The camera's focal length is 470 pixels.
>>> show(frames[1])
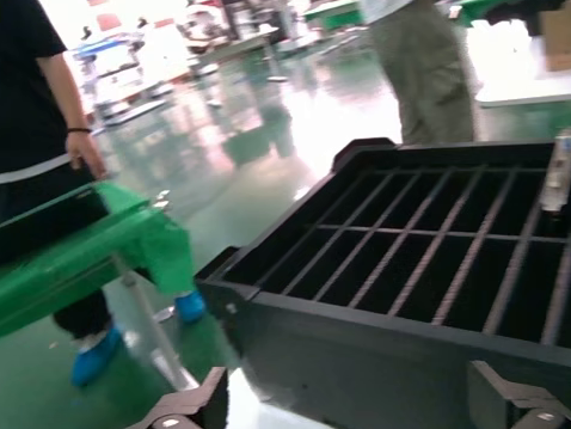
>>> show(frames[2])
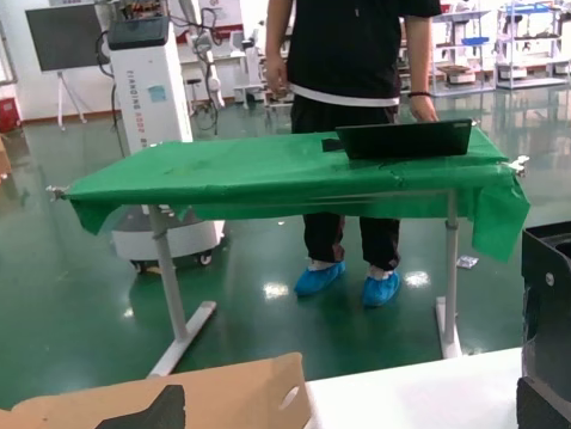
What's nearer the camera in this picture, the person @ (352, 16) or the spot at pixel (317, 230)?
The person @ (352, 16).
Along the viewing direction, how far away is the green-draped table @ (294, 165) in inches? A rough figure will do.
About 52 inches.
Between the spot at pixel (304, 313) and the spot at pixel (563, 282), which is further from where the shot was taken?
The spot at pixel (304, 313), I'd say.
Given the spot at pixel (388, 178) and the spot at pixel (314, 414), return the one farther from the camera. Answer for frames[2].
The spot at pixel (388, 178) is the more distant one.
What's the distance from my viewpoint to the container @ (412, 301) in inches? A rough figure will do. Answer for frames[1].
It's about 16 inches away.
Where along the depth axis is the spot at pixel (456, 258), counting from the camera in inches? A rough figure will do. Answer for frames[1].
It's 18 inches away.
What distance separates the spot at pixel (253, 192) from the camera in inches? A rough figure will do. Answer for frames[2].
Its depth is about 47 inches.
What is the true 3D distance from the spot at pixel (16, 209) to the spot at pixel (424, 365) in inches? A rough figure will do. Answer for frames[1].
They're about 58 inches apart.
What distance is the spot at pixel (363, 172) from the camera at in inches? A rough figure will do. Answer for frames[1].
The depth is 26 inches.
